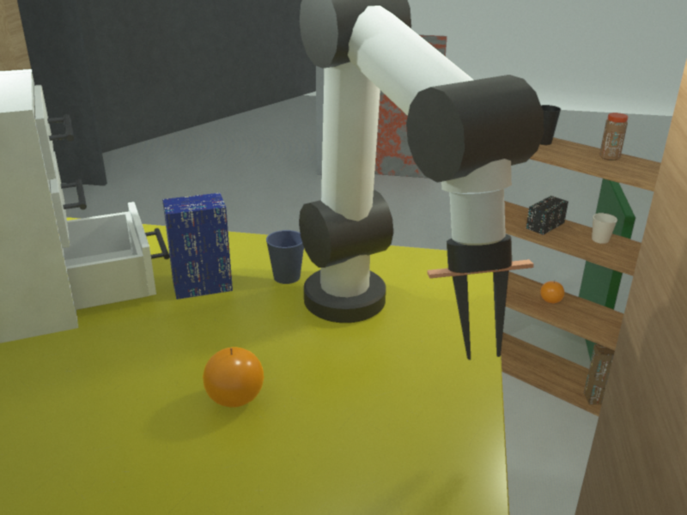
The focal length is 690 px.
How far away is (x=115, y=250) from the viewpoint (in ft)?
4.321

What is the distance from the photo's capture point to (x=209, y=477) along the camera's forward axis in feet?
2.790

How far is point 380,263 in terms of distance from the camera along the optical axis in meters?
1.333

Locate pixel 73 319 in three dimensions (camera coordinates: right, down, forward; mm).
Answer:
(-440, 101, 1121)

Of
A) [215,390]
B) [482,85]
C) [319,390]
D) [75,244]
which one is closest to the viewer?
[482,85]

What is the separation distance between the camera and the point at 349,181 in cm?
105.1

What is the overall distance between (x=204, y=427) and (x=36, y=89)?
0.623 meters

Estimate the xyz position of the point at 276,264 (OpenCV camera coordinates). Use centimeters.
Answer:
(-12.0, 1.3, 123.9)

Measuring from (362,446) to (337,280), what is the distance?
32.3cm

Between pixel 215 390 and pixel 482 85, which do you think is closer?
pixel 482 85

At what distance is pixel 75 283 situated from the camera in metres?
1.125

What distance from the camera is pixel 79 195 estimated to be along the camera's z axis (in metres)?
1.140

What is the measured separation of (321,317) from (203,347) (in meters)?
0.200

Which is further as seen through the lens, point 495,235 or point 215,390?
point 215,390

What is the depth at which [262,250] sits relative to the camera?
137.5cm

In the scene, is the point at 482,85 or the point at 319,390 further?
the point at 319,390

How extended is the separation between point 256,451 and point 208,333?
28.5 cm

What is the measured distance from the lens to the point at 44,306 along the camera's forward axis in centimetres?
109.2

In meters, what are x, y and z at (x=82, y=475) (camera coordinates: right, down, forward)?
(-0.322, 0.270, 0.851)

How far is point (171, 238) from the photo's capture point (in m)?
1.152

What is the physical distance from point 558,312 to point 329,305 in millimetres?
1415

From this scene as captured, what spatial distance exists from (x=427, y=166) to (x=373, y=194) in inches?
12.53

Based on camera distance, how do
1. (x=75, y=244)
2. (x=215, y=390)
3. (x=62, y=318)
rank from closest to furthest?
1. (x=215, y=390)
2. (x=62, y=318)
3. (x=75, y=244)
